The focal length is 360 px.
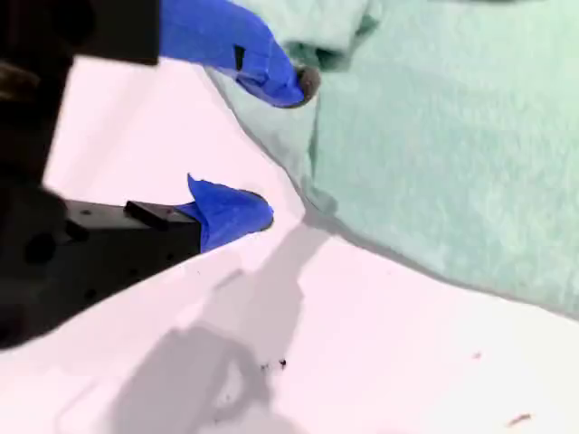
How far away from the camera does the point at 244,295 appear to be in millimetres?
168

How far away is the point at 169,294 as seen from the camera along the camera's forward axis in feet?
0.603

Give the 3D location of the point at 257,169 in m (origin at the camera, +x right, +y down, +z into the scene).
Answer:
(-0.019, -0.028, 0.191)

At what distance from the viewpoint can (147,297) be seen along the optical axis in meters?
0.188

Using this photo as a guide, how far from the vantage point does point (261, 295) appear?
165 mm

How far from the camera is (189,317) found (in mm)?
175

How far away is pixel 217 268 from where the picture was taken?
0.179m

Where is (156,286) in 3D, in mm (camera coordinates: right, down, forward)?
(-72, 34, 188)

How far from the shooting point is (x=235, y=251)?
177mm

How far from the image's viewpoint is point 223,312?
16.9cm

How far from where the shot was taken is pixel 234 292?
0.559ft
